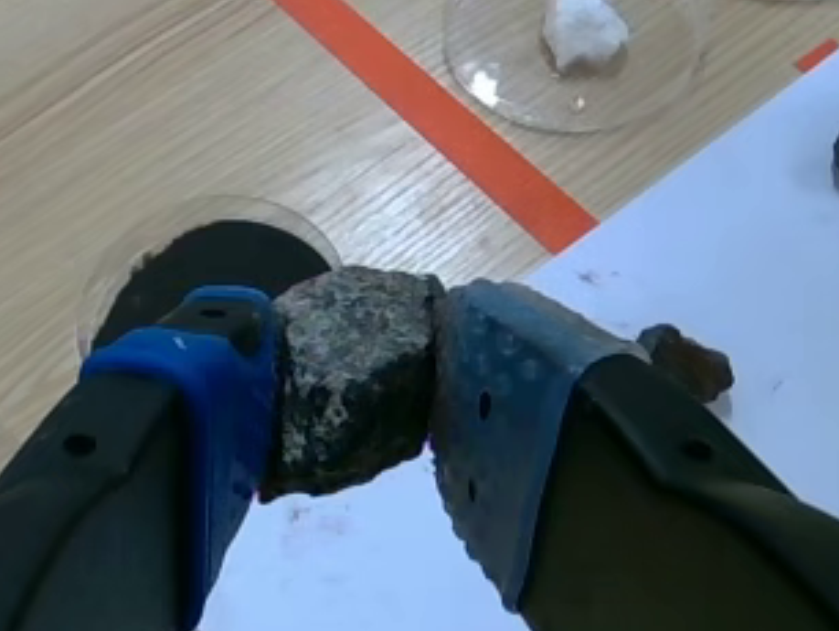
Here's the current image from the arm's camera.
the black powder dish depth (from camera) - 35.7cm.
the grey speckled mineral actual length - 2.9cm.
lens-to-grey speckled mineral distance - 13.8cm.
